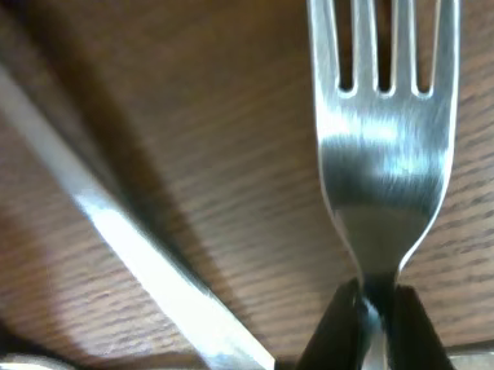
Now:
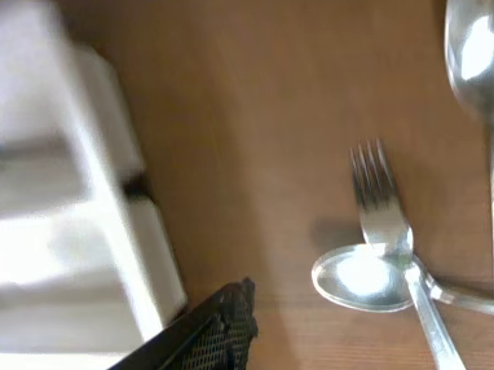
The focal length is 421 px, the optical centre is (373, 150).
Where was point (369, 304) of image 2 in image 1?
out of view
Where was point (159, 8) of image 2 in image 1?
out of view
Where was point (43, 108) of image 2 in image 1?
out of view
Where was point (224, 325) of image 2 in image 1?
on the gripper
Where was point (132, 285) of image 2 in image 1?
out of view
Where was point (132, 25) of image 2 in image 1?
out of view
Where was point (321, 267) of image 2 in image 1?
out of view
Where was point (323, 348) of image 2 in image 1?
out of view
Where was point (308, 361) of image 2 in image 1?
out of view
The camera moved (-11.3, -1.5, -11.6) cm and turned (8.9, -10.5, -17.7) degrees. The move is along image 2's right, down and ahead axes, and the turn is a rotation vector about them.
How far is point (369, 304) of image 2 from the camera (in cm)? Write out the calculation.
Same point in image 1: out of view, so can't triangulate
Depth by eye ~ 25.8 cm
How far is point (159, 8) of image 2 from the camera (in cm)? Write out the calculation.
Same point in image 1: out of view, so can't triangulate
Depth by eye ~ 26.4 cm
